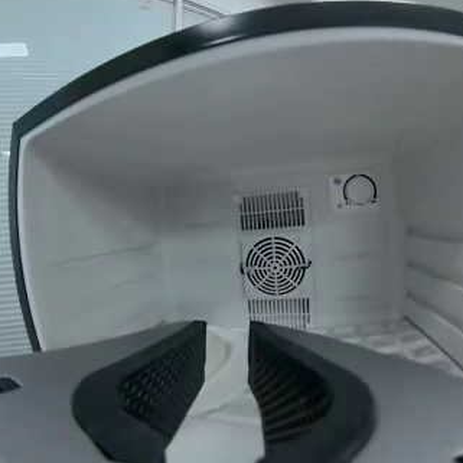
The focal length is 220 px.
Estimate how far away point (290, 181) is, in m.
0.287
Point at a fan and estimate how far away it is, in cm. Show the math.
Pixel: (277, 266)
Edges: (254, 244), (297, 287)
Apparent span = √((297 - 254)² + (287 - 244)²) = 61 px
Real span ≈ 8.4 cm
Distance from the camera = focal length × real span / apparent span = 220 × 8.4 / 61 = 30.3 cm
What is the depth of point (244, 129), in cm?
16.7
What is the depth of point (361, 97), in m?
0.120
